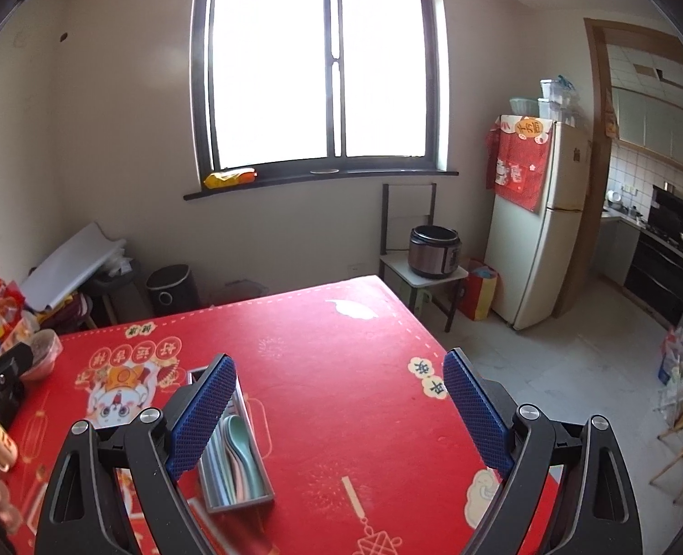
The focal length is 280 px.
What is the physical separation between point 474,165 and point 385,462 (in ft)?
5.971

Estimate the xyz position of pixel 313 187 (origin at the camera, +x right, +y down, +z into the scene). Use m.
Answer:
(-0.140, -0.454, 1.365)

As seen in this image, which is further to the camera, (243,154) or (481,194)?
(481,194)

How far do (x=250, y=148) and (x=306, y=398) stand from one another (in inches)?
50.20

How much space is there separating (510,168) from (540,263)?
601mm

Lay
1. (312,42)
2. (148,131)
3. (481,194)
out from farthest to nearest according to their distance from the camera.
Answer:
(481,194), (312,42), (148,131)

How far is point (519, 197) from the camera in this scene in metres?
1.391

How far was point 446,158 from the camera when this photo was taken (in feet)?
5.129

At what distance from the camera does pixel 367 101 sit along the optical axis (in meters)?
1.382

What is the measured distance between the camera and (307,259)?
5.040ft

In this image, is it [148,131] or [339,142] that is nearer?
[148,131]

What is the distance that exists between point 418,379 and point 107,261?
128.4cm

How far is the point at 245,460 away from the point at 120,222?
133.7cm

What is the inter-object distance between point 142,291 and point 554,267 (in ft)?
7.907

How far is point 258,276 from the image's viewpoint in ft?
4.838

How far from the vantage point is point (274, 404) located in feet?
1.480

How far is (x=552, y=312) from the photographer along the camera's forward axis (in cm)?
173.9

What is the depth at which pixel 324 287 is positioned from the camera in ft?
2.584

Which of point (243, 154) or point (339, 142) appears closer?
point (243, 154)

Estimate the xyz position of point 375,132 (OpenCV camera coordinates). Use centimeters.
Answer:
(20.4, -85.3, 149.1)

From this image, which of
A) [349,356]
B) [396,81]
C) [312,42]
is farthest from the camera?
[396,81]

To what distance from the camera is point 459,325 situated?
68.52 inches

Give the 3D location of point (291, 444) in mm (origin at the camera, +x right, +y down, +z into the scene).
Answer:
(-78, 261, 381)
